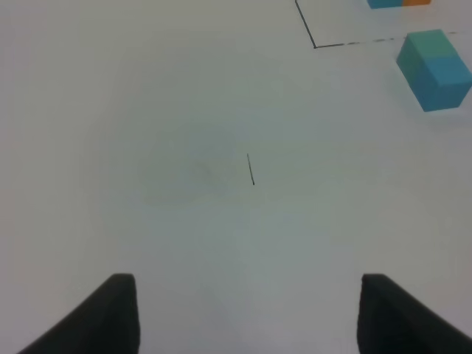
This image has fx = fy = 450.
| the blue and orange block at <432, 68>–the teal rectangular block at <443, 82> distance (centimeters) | 2 |
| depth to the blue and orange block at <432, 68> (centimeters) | 43 |
